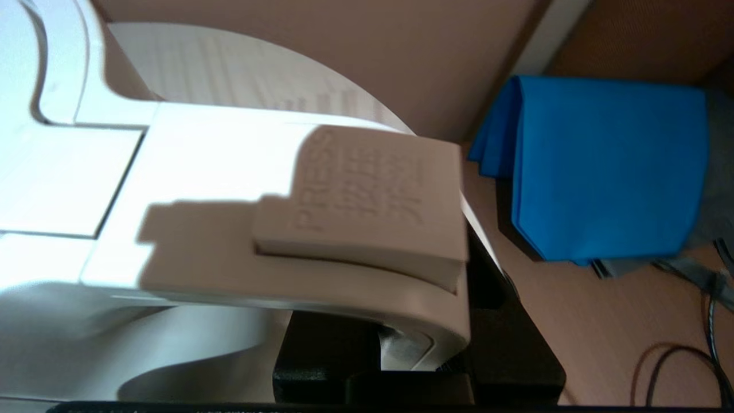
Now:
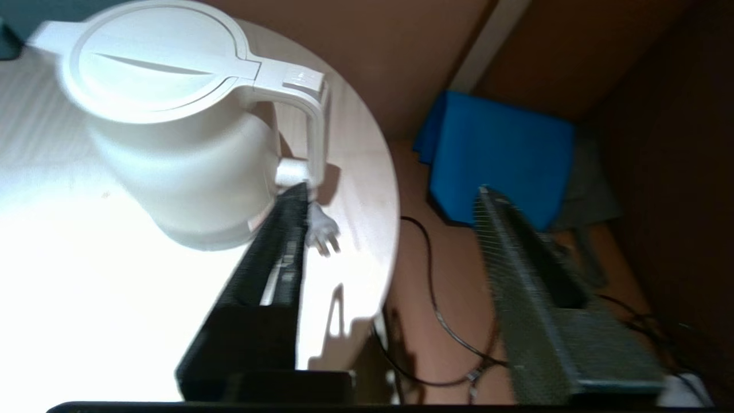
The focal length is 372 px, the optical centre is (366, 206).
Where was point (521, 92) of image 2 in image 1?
[618, 57]
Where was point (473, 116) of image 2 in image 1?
[561, 105]
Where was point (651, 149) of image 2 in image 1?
out of view
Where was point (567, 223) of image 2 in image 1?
[708, 232]
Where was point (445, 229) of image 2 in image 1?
[534, 268]
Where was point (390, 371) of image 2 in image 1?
out of view
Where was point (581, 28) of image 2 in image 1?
out of view
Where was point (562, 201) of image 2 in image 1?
[698, 203]
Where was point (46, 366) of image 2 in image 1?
out of view
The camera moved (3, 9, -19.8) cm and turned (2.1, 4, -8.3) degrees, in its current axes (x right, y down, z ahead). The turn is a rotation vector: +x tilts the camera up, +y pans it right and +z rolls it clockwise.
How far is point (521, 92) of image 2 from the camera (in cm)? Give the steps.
Same point in image 1: (618, 57)
Lens distortion: small
Corrected for the turn = (618, 57) rotated by (-2.1, -4, 8.3) degrees = (596, 113)
Parallax in x = 596 - 521 = 75 px
Pixels from centre = 596 - 366 = 230 px
Depth = (focal length * move right - pixels from centre * move ahead) / parallax = (372 * 3 - 230 * (-19.8)) / 75 = (1116 - (-4554)) / 75 = 5670 / 75 = 75.6 cm
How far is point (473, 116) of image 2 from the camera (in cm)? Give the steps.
Same point in image 1: (561, 105)
Lens distortion: small
Corrected for the turn = (561, 105) rotated by (-2.1, -4, 8.3) degrees = (539, 149)
Parallax in x = 539 - 473 = 66 px
Pixels from centre = 539 - 366 = 173 px
Depth = (focal length * move right - pixels from centre * move ahead) / parallax = (372 * 3 - 173 * (-19.8)) / 66 = (1116 - (-3425.4)) / 66 = 4541.4 / 66 = 68.8 cm
